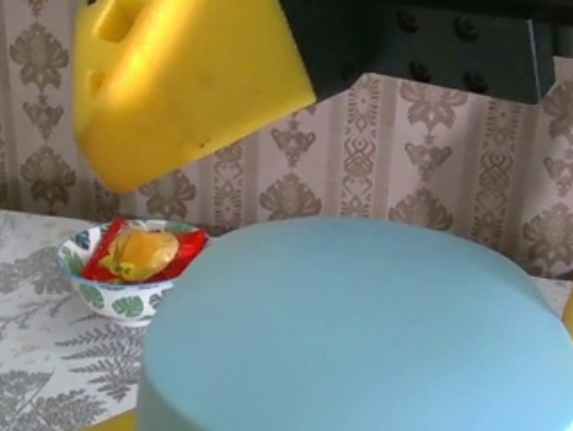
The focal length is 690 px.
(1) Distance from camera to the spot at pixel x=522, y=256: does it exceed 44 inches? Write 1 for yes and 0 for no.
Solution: 0
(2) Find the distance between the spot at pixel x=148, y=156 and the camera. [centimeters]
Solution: Roughly 13.8 centimeters.
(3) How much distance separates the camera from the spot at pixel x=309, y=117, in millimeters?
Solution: The depth is 712 millimeters.
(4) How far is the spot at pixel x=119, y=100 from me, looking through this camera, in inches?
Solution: It's 5.1 inches away.
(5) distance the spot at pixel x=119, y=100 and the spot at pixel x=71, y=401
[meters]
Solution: About 0.393 meters, straight-line.
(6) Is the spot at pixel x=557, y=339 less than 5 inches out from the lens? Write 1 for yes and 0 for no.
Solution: 1
